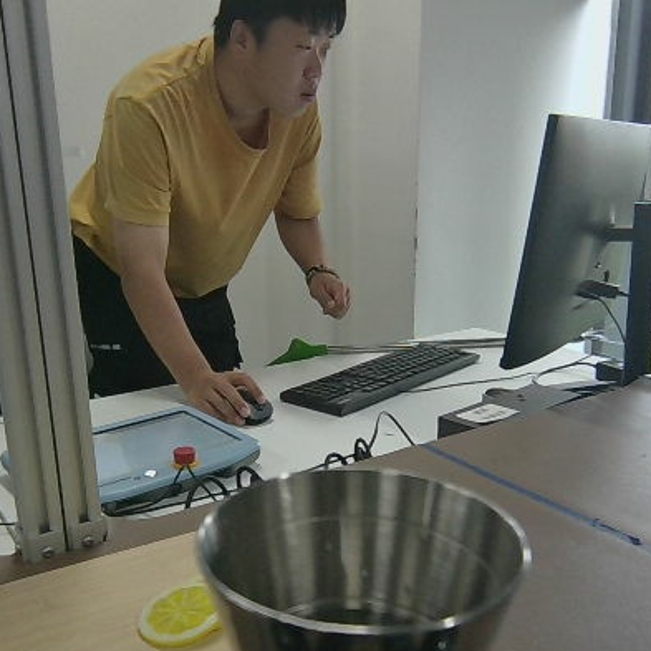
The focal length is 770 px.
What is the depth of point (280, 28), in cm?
132.8
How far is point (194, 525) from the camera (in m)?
0.658
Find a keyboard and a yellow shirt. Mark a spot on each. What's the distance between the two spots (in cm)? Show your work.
Keyboard: at (371, 383), depth ≈ 134.9 cm
Yellow shirt: at (173, 168), depth ≈ 141.5 cm
Difference across the image ≈ 53.4 cm
Depth difference = 141.5 − 134.9 = 6.6 cm
Total distance = √(difference across the image² + depth difference²) = √(53.4² + 6.6²) = 53.8 cm
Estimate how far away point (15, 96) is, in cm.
52.0
